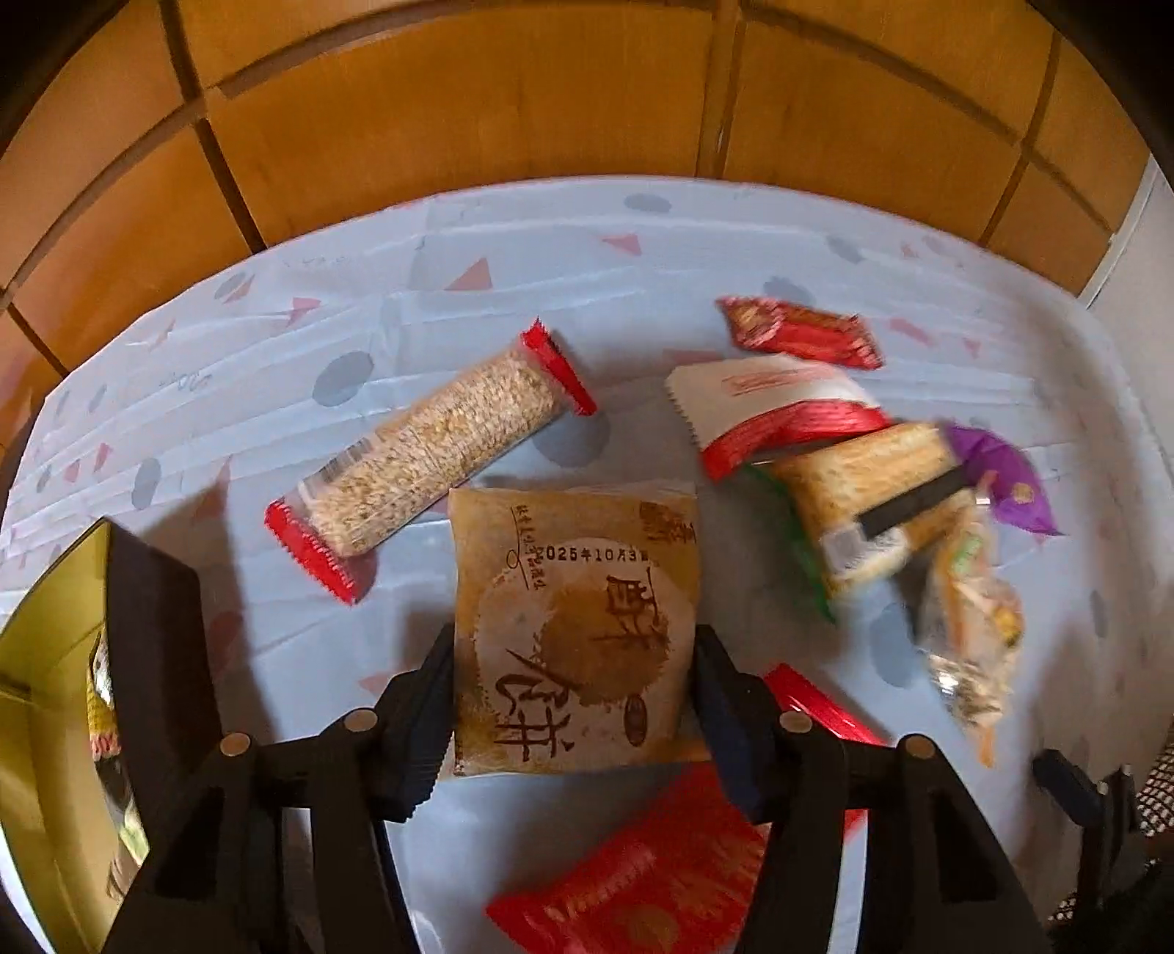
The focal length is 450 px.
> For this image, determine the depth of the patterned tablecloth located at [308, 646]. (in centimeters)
about 12.7 centimeters
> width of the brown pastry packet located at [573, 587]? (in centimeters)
about 5.7 centimeters
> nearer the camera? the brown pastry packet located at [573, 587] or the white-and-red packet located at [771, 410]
the brown pastry packet
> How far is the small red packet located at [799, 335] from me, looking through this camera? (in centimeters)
about 16.4 centimeters
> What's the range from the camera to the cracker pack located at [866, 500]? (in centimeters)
about 12.6 centimeters
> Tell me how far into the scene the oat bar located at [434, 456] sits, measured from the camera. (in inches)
about 5.2 inches
